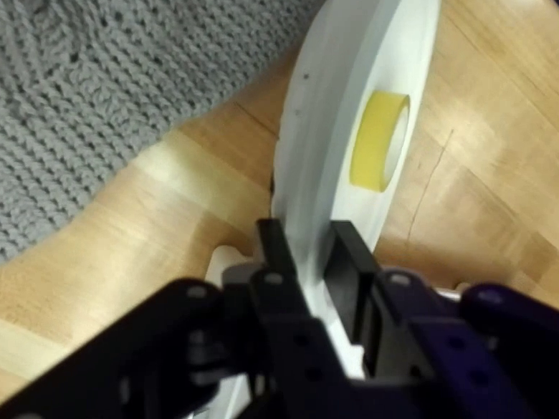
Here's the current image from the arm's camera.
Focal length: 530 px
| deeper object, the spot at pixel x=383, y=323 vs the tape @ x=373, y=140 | The tape @ x=373, y=140. |
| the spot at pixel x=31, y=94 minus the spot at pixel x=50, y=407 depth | 12.4 centimeters. |
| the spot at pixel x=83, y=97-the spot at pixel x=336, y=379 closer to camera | The spot at pixel x=336, y=379. |
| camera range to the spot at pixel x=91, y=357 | 9.3 centimeters. |
